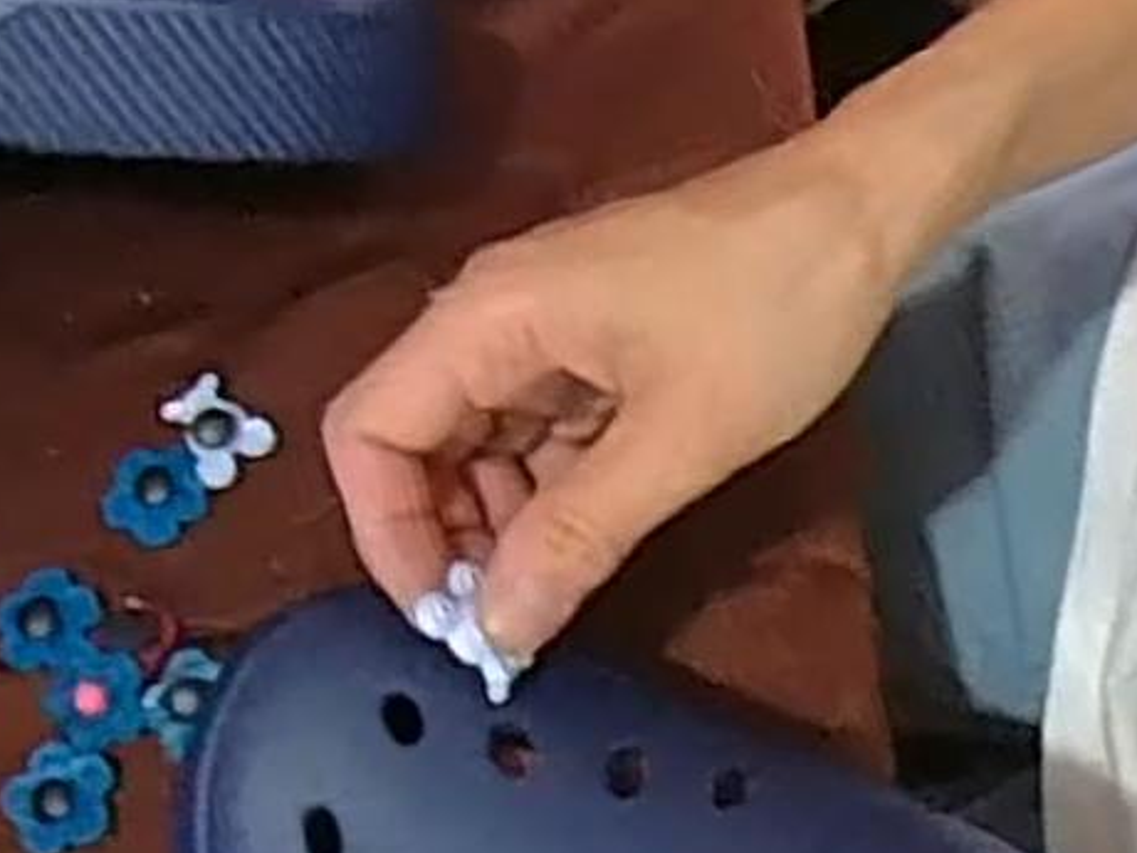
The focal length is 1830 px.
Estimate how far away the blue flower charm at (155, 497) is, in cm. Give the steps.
Edge pixels: (100, 497), (210, 497)
Actual span: about 2.7 cm
Apparent span = 210 - 100 = 110 px
Depth = focal length * actual span / apparent span = 1830 * 2.7 / 110 = 44.9 cm
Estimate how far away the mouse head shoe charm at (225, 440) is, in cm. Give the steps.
Edge pixels: (178, 389), (241, 478)
Actual span: about 2.7 cm
Apparent span = sqrt((241 - 178)^2 + (478 - 389)^2) = 109 px
Depth = focal length * actual span / apparent span = 1830 * 2.7 / 109 = 45.3 cm
